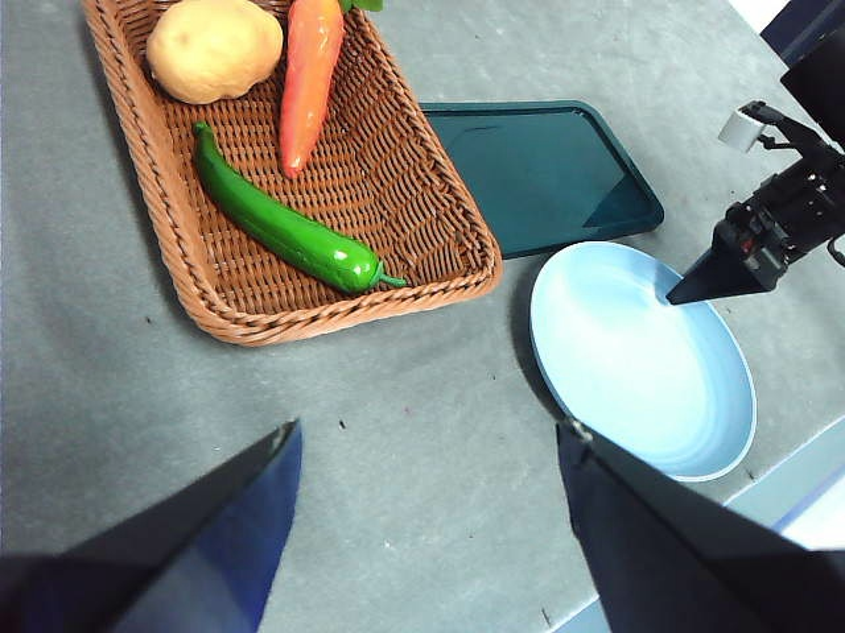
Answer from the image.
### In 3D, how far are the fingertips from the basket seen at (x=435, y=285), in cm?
21.4

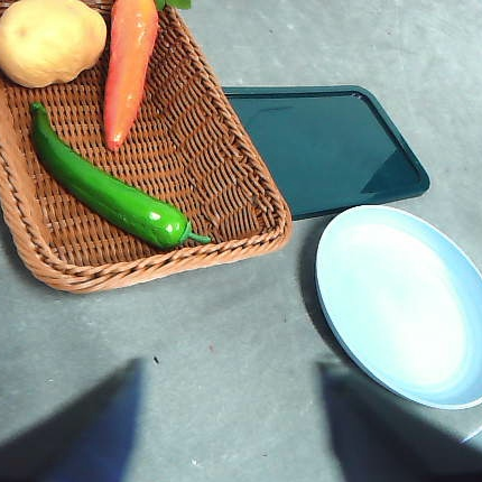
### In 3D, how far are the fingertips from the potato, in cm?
34.9

